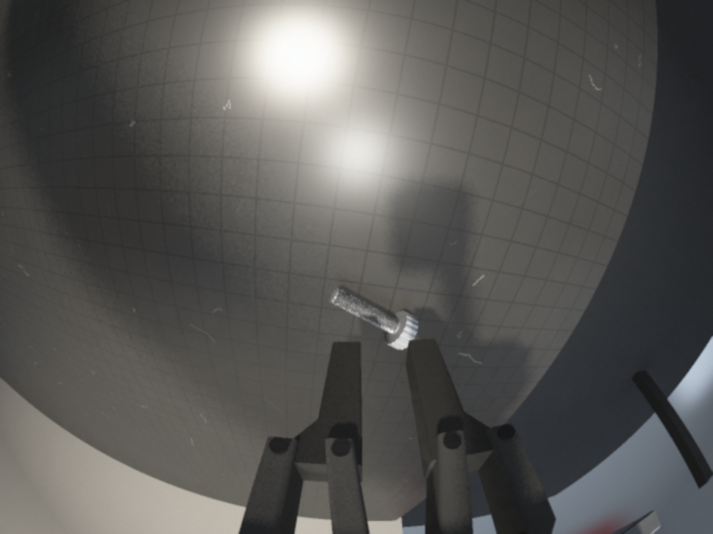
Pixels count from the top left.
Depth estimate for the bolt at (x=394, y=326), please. Its depth is about 13.9 cm.
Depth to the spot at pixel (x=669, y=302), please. I'd say 105.4 cm.
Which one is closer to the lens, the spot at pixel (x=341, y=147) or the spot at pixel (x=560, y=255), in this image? That's the spot at pixel (x=341, y=147).
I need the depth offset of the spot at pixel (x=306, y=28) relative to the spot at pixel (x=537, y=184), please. Depth difference is -3.0 cm.
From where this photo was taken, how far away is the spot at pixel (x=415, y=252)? Maybe 13.4 cm.
